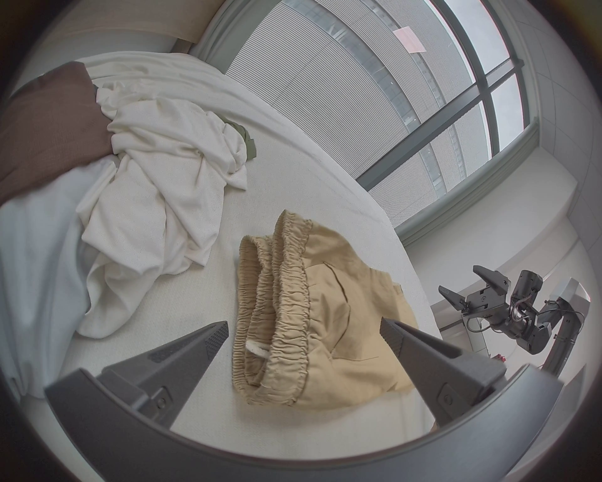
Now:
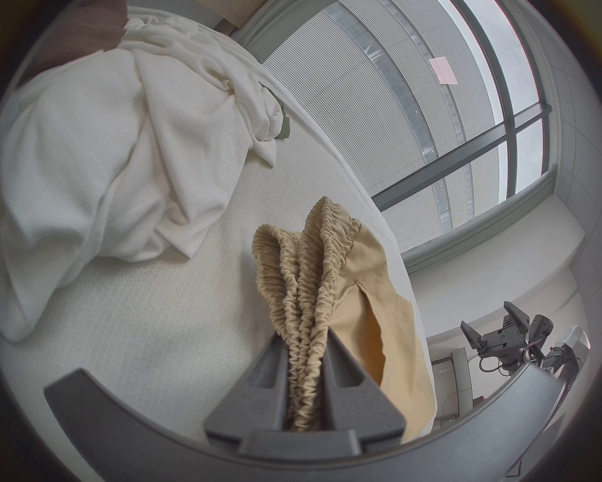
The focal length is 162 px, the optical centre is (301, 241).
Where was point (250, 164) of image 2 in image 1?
[228, 195]
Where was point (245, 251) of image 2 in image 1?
[236, 254]
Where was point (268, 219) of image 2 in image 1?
[248, 229]
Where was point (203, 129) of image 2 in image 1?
[194, 197]
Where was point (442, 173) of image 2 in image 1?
[426, 140]
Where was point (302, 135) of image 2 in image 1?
[271, 144]
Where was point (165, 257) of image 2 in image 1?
[191, 268]
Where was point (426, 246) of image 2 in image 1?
[423, 214]
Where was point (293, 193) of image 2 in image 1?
[265, 204]
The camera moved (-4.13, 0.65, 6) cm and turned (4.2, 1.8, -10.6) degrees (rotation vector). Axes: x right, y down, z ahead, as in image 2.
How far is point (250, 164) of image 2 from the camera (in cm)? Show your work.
Match in image 1: (228, 195)
Lens distortion: too large to triangulate
Depth by eye ≈ 13.4 cm
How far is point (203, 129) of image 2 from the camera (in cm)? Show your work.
Match in image 1: (194, 197)
Lens distortion: too large to triangulate
Depth by eye ≈ 5.7 cm
